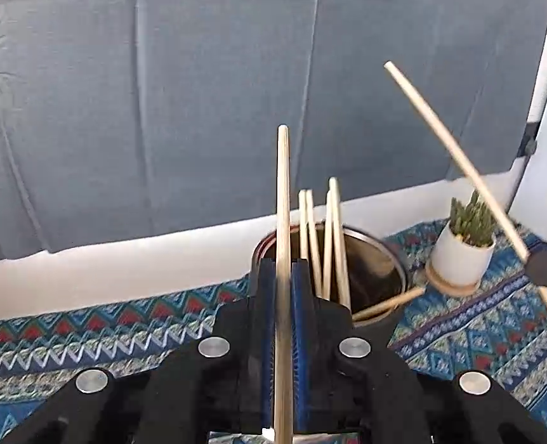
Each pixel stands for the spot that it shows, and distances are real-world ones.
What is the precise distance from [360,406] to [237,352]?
2.9cm

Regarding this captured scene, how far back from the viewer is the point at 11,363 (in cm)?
31.0

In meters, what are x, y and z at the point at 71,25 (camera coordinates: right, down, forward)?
(-0.199, -0.185, 0.307)

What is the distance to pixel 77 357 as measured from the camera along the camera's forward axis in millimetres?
338

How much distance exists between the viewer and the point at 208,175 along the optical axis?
1.560 feet

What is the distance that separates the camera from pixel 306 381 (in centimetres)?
7.4

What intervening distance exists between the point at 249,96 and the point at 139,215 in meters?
0.198

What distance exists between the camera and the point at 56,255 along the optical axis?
1.466 feet

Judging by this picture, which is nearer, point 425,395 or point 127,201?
point 425,395

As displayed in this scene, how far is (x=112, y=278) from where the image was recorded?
498 mm

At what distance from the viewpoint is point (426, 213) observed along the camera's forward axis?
28.26 inches

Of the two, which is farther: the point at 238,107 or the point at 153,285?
the point at 153,285

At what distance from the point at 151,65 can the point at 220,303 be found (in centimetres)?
26.5

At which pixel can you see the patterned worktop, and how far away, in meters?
(28, 370), 0.310 meters

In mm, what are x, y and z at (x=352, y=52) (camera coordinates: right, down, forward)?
(101, -213, 454)

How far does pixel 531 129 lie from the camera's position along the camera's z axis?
75.7cm

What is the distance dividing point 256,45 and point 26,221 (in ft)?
1.125

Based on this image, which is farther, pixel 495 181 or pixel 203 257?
pixel 495 181
